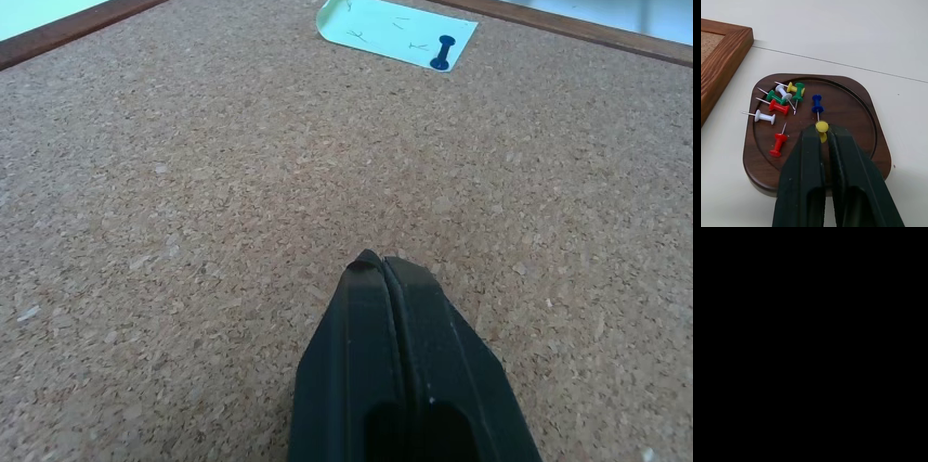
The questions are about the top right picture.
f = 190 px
What's the as-the-crow-flies distance from the tray at x=862, y=113 to the yellow pin at x=821, y=127? Report lengths in millimeters. Leave out the unit.
Answer: 56
Let me know the depth of the point at x=744, y=82. Report lengths in millimeters. Leave out the unit.
Answer: 158
How much more distant from the viewpoint is the point at x=911, y=84 than the tray at x=862, y=113? Report lengths in millimeters. Leave out the unit.
Answer: 42
which one is more distant the yellow pin at x=821, y=127 or the point at x=765, y=124
Answer: point at x=765, y=124
Judge whether the point at x=819, y=158 lies more than 100 mm away from the camera.
Answer: no
Depth of the point at x=711, y=55 from the viewer? Report lengths in millimeters. Leave out the unit.
Answer: 155
How far away does the point at x=718, y=163 sit from the point where this was shot? Report lengths in millimeters. Leave out the unit.
Answer: 112
How distant is the point at x=744, y=82 from the point at x=746, y=48? Report lengths in millimeters. Leave out the unit.
Answer: 44
